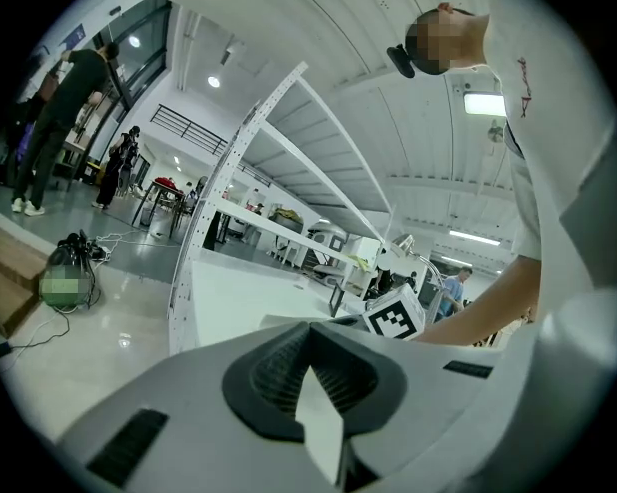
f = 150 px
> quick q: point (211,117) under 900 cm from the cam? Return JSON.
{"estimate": true}
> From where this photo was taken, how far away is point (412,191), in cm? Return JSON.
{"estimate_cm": 271.1}
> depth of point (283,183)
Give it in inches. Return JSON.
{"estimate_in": 51.6}
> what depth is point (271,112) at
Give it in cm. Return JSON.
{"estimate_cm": 93.1}
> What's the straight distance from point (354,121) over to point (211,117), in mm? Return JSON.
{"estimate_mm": 5242}
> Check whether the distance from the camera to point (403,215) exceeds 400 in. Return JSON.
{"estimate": false}
